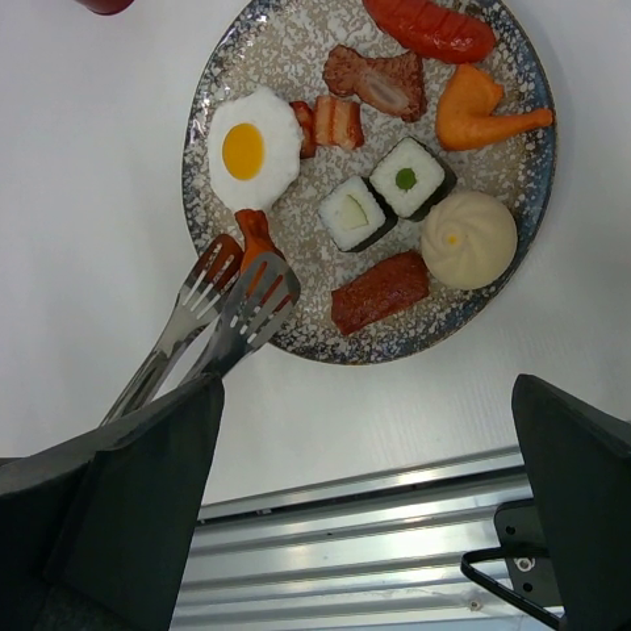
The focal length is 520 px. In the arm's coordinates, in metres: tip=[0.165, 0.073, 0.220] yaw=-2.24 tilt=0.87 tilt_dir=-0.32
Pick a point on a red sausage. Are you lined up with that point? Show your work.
Red sausage: pixel (441, 33)
Going straight down, the gripper lands at: (489, 328)
Error right in the image ≈ -0.023 m
Error up in the image ≈ 0.178 m
Image right, in the arm's axes = (cos(yaw), sin(yaw)) = (cos(-2.24), sin(-2.24)) = (-0.620, -0.784)
Image up, in the arm's axes = (-sin(yaw), cos(yaw)) = (0.784, -0.620)
Move = error right × image right + error up × image up = -0.023 × (-0.620, -0.784) + 0.178 × (0.784, -0.620) = (0.154, -0.092) m
Target = tip + move = (0.165, 0.073) + (0.154, -0.092) = (0.319, -0.019) m
Length of the move = √(0.154² + (-0.092)²) = 0.179 m
Lined up (within 0.02 m)? 0.179 ≥ 0.02, so no
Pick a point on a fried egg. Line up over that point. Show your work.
Fried egg: pixel (254, 138)
Going straight down, the gripper lands at: (489, 328)
Error right in the image ≈ -0.157 m
Error up in the image ≈ 0.133 m
Image right, in the arm's axes = (cos(yaw), sin(yaw)) = (cos(-2.24), sin(-2.24)) = (-0.620, -0.784)
Image up, in the arm's axes = (-sin(yaw), cos(yaw)) = (0.784, -0.620)
Move = error right × image right + error up × image up = -0.157 × (-0.620, -0.784) + 0.133 × (0.784, -0.620) = (0.202, 0.041) m
Target = tip + move = (0.165, 0.073) + (0.202, 0.041) = (0.367, 0.114) m
Length of the move = √(0.202² + 0.041²) = 0.206 m
Already lined up (within 0.02 m)? 0.206 ≥ 0.02, so no
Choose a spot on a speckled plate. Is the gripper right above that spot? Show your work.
Speckled plate: pixel (278, 45)
Going straight down, the gripper lands at: (489, 328)
Error right in the image ≈ -0.149 m
Error up in the image ≈ 0.205 m
Image right, in the arm's axes = (cos(yaw), sin(yaw)) = (cos(-2.24), sin(-2.24)) = (-0.620, -0.784)
Image up, in the arm's axes = (-sin(yaw), cos(yaw)) = (0.784, -0.620)
Move = error right × image right + error up × image up = -0.149 × (-0.620, -0.784) + 0.205 × (0.784, -0.620) = (0.253, -0.010) m
Target = tip + move = (0.165, 0.073) + (0.253, -0.010) = (0.418, 0.063) m
Length of the move = √(0.253² + (-0.010)²) = 0.253 m
Lined up (within 0.02 m)? 0.253 ≥ 0.02, so no
